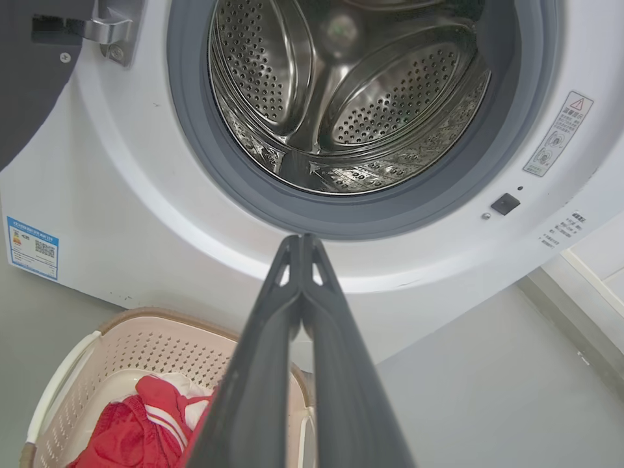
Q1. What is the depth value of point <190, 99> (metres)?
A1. 0.303 metres

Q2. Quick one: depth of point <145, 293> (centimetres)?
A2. 48.2 centimetres

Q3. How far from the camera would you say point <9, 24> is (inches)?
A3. 7.2 inches

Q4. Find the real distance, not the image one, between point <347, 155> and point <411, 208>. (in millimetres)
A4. 401 millimetres

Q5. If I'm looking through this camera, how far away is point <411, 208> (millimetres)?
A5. 375 millimetres

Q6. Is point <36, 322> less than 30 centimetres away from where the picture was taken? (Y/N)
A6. N

